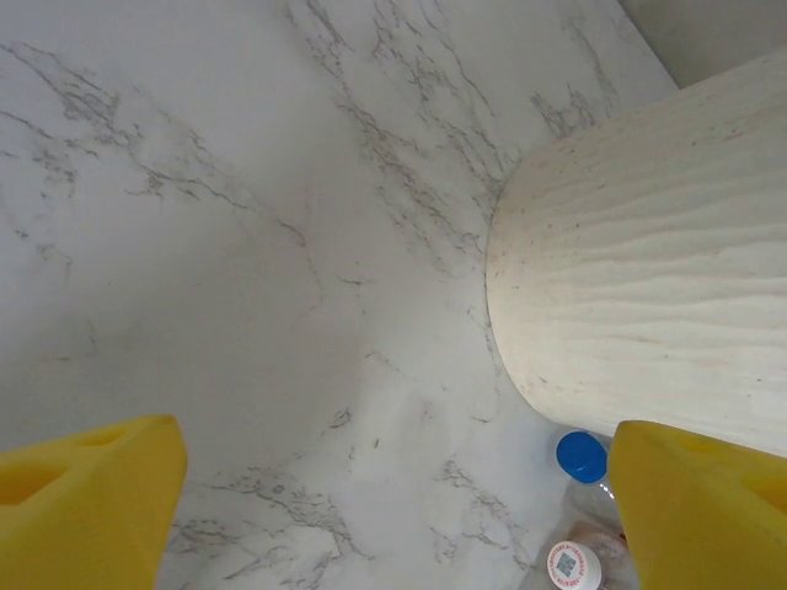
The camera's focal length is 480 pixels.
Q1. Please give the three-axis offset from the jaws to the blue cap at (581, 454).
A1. 0.125 m right, then 0.183 m down, then 0.163 m forward

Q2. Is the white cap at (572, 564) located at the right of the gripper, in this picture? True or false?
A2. True

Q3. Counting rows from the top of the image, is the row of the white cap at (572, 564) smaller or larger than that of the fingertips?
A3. Larger

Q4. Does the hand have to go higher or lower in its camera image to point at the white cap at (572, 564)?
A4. Down

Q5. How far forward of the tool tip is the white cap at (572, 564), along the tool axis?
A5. 0.120 m

